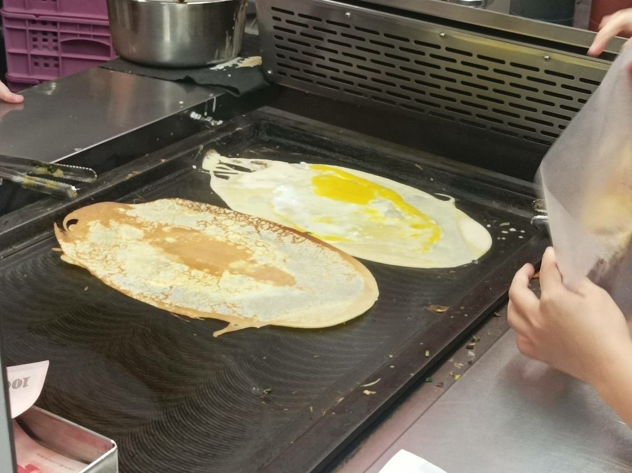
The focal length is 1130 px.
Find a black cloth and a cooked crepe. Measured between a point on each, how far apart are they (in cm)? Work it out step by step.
Black cloth: pixel (199, 75), depth ~ 177.3 cm
Cooked crepe: pixel (216, 264), depth ~ 142.1 cm
Difference in the image plane ~ 29.3 cm
Depth difference = 177.3 - 142.1 = 35.2 cm
Straight-line distance = sqrt(difference in the image plane**2 + depth difference**2) = sqrt(29.3**2 + 35.2**2) = 45.8 cm
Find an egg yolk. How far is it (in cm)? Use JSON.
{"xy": [368, 194], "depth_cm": 158.8}
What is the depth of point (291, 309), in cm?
134.7
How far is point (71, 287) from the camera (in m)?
1.37
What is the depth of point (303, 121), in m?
1.78
